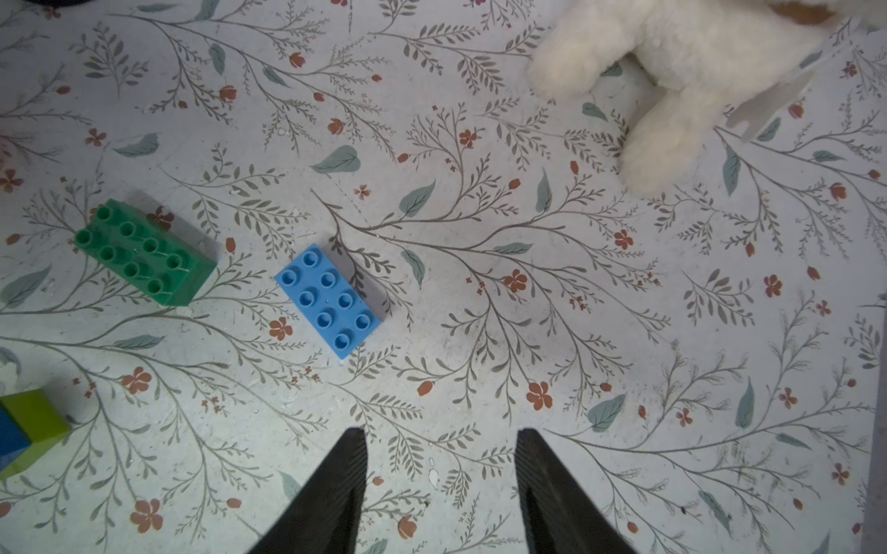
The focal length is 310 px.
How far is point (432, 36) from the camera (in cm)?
24.4
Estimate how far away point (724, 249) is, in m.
0.247
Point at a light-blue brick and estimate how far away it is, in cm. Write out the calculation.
Pixel: (329, 299)
Opposite edges: (294, 260), (361, 342)
Size in pixels = √((361 - 294)² + (342 - 260)²) = 106 px
Actual size ≈ 6.3 cm
Depth = focal length · actual size / size in pixels = 310 · 6.3 / 106 = 18.4 cm
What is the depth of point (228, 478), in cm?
19.2
